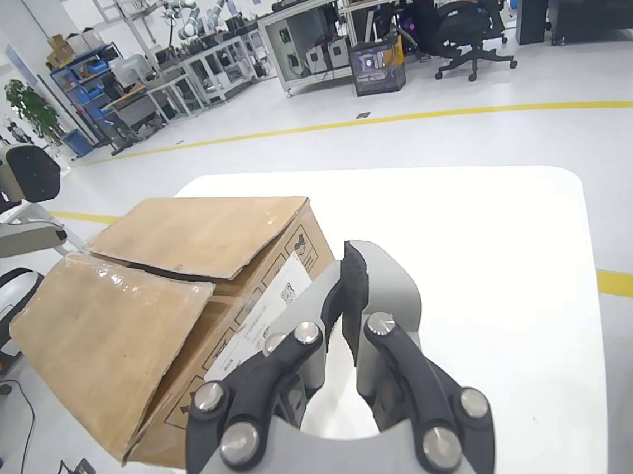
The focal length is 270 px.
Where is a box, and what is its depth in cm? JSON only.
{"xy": [125, 327], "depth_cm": 21.2}
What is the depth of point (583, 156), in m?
1.29
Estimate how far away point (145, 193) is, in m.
2.62
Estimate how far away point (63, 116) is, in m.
4.23
